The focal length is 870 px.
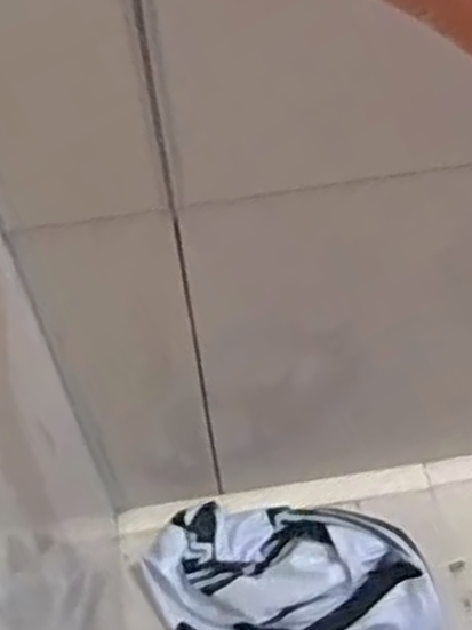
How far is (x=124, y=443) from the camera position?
78.4 cm

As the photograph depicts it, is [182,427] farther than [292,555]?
Yes

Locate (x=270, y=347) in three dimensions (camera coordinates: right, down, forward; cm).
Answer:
(3.1, 3.0, 80.0)

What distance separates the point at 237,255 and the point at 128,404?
16.5cm

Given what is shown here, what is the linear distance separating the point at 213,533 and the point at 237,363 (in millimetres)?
152

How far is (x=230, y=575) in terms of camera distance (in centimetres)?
73.1

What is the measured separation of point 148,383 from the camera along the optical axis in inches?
31.26

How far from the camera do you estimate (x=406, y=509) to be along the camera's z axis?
2.619 feet

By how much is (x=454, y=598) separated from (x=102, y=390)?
0.358 metres

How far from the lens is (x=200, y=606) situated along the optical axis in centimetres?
73.4

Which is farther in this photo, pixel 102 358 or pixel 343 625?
pixel 102 358

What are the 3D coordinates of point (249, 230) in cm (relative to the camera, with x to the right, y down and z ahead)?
(1.2, -7.4, 77.3)

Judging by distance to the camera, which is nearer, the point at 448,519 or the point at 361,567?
the point at 361,567

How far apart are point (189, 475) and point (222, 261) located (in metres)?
0.205

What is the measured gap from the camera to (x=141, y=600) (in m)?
0.774

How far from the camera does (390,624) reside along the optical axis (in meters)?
0.695

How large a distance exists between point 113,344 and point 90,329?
0.086 ft

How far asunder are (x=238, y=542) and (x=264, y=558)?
0.027m

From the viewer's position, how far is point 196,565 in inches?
29.38

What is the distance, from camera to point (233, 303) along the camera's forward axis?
0.783 meters

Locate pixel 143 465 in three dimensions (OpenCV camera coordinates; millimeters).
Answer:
(-84, 138, 794)
